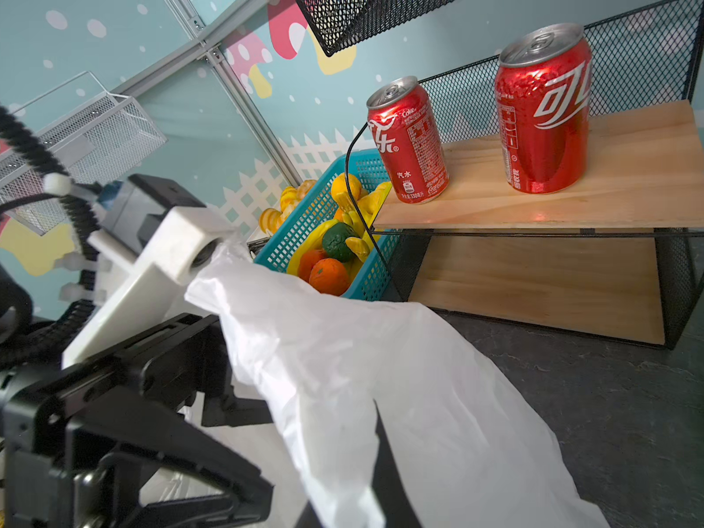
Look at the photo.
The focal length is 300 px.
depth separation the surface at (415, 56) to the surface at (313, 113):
24 cm
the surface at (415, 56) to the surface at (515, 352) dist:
43 cm
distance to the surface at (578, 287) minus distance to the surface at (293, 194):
-50 cm
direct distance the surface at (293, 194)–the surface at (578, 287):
70 cm
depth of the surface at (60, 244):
61 cm
